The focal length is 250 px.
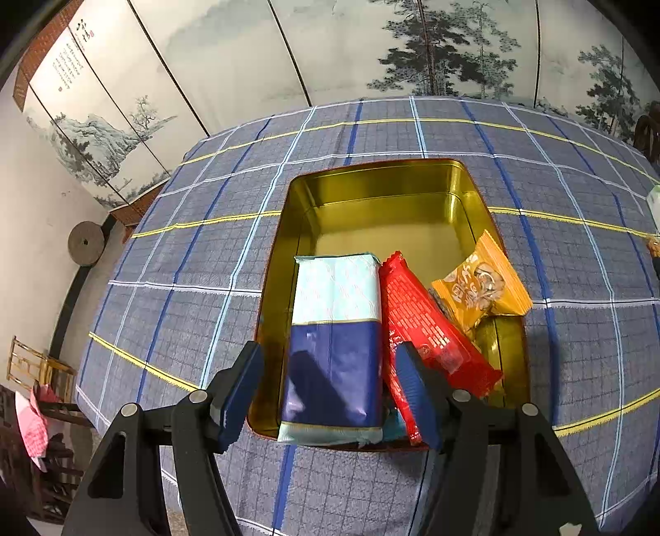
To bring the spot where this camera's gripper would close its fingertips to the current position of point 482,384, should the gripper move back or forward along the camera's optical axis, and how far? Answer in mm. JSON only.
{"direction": "back", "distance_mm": 23}

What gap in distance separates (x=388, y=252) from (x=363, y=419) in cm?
15.4

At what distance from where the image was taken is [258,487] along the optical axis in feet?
0.49

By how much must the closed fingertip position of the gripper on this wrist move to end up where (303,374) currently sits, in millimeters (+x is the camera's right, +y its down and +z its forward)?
(-14, 18, 4)

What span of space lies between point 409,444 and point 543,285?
0.593 ft

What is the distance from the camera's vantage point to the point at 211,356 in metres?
0.22

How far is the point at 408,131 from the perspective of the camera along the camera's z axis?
0.33m

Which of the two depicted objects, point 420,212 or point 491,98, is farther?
point 491,98

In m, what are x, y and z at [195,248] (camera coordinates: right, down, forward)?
(-0.183, -0.044, 0.312)

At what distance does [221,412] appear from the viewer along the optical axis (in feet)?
0.22

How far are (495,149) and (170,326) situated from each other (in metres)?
0.49

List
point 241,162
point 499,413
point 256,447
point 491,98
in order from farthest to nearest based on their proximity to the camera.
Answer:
point 491,98 > point 241,162 > point 256,447 > point 499,413

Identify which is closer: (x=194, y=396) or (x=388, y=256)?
(x=194, y=396)

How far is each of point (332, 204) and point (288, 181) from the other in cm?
9.4

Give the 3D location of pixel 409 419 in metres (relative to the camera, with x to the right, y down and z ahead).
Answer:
(0.044, 0.077, 0.121)

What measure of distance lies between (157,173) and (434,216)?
1644mm

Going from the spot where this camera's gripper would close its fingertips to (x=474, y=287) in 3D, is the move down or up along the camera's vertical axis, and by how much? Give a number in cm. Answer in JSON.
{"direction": "up", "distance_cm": 3.0}

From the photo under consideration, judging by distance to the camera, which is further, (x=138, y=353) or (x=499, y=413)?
(x=138, y=353)

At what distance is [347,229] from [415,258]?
7.6 centimetres

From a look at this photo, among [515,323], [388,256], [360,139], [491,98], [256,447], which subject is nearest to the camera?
[515,323]

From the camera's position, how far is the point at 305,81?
0.77m

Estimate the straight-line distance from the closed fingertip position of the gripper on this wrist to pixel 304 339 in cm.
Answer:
2.0

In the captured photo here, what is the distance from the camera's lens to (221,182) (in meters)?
0.39

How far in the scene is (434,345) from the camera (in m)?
0.13

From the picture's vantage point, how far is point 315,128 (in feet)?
1.31

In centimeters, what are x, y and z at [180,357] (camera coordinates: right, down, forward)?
(-16.0, 8.3, 23.1)

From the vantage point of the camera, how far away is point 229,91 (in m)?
0.78
